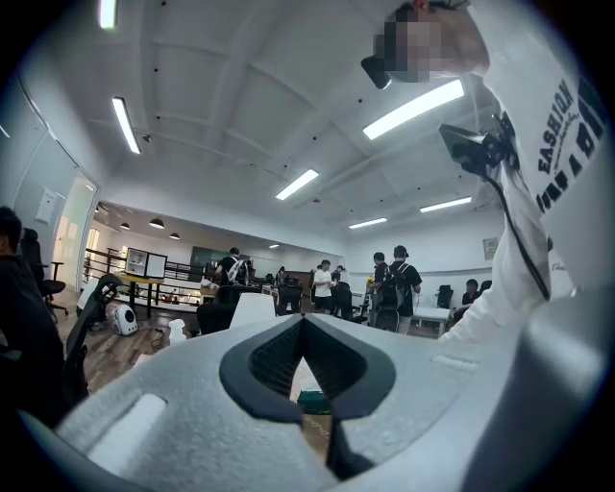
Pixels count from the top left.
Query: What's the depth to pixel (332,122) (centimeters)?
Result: 199.2 centimeters
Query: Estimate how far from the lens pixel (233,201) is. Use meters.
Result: 3.474 meters
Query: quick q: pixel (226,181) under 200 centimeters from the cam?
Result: no
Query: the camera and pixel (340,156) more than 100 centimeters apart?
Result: yes
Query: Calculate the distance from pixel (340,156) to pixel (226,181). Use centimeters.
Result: 289.5 centimeters
